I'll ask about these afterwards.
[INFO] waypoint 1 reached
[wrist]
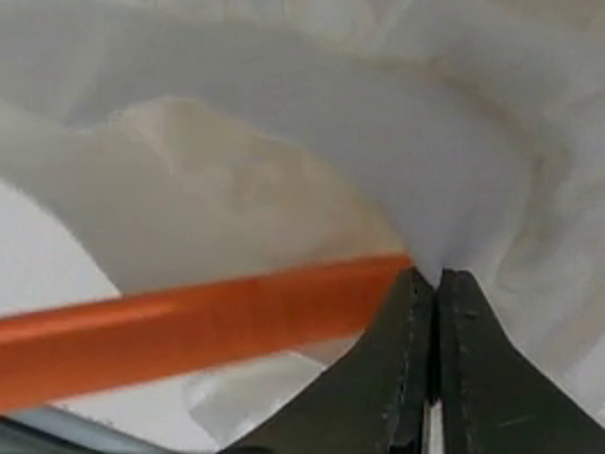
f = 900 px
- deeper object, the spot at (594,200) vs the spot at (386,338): The spot at (594,200).
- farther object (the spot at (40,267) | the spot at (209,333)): The spot at (40,267).
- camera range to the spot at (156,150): 11.7 inches.
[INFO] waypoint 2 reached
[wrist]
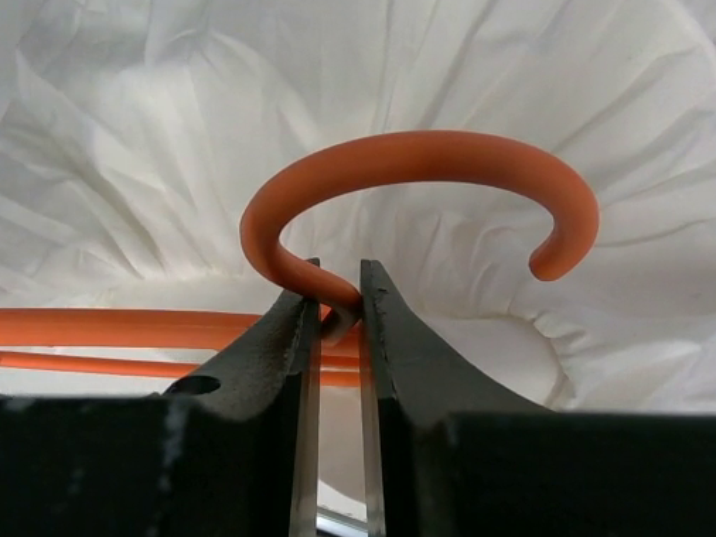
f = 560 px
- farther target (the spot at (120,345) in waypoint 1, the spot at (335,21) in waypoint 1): The spot at (335,21) in waypoint 1.
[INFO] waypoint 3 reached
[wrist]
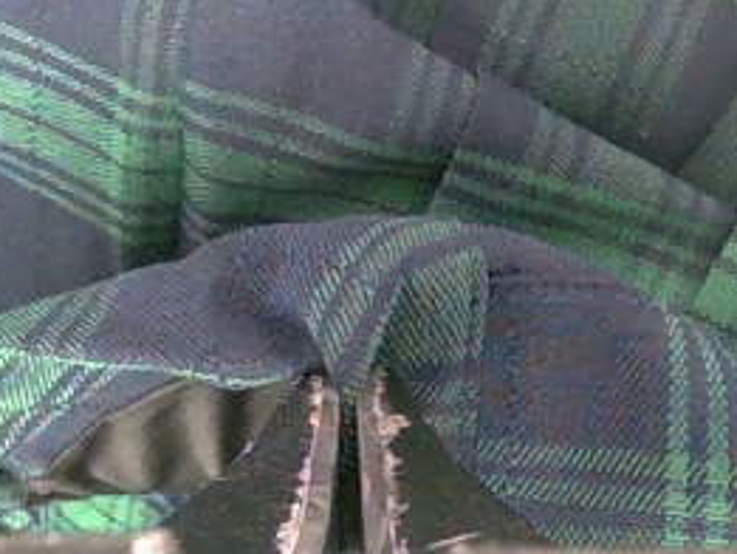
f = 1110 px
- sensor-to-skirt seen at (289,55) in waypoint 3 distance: 8.1 inches.
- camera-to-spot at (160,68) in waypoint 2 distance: 12.0 inches.
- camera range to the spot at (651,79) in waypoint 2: 10.7 inches.
